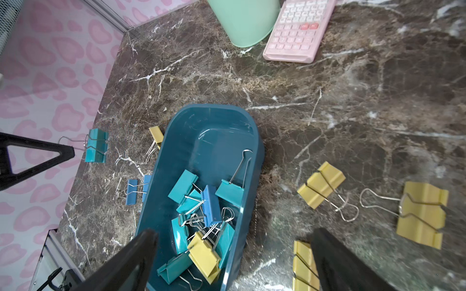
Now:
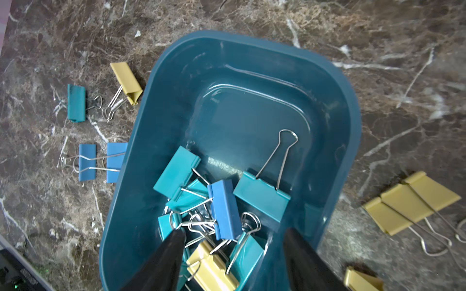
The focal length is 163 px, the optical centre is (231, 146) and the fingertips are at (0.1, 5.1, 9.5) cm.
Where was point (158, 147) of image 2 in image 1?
[172, 171]
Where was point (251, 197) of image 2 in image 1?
[226, 195]
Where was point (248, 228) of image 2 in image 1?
[226, 218]
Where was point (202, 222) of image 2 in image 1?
[197, 218]
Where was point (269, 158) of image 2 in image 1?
[237, 169]
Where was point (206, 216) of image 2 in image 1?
[200, 214]
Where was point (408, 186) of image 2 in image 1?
[320, 172]
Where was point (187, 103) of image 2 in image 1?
[189, 143]
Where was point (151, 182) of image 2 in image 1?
[167, 193]
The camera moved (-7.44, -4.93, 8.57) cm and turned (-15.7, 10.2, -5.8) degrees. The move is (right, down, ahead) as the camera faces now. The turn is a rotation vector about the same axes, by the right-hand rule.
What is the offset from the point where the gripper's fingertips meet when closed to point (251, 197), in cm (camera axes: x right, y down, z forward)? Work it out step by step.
In image 1: (226, 195)
Lens distortion: small
Corrected for the turn = (226, 195) rotated by (15.7, -10.2, 5.8) degrees = (195, 147)
Parallax in x = 195 − 251 = -56 px
Pixels from centre = 195 − 231 = -36 px
Depth = (focal length × move right − pixels from centre × move ahead) / parallax = (163 × (-7.44) − (-36) × 8.57) / (-56) = (-1212.72 − (-308.52)) / (-56) = -904.2 / (-56) = 16.1 cm
Right of the camera ≈ 2.0 cm
Down from the camera ≈ 4.8 cm
From the fingertips = (right, down, depth) − fingertips = (2.0, 4.8, 16.1) − (0.1, 5.1, 9.5) = (1.9, -0.3, 6.6) cm
Would the fingertips close on that exact spot? no
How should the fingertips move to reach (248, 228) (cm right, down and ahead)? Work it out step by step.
In image 1: (226, 218)
Lens distortion: small
Corrected for the turn = (226, 218) rotated by (15.7, -10.2, 5.8) degrees = (193, 168)
Parallax in y = 168 − 228 = -60 px
Pixels from centre = 168 − 146 = 22 px
Depth = (focal length × move down − pixels from centre × move ahead) / parallax = (163 × (-4.93) − 22 × 8.57) / (-60) = (-803.59 − 188.54) / (-60) = -992.13 / (-60) = 16.5 cm
Right of the camera ≈ 1.8 cm
Down from the camera ≈ 7.8 cm
From the fingertips = (right, down, depth) − fingertips = (1.8, 7.8, 16.5) − (0.1, 5.1, 9.5) = (1.7, 2.7, 7.0) cm
Would the fingertips close on that exact spot? no
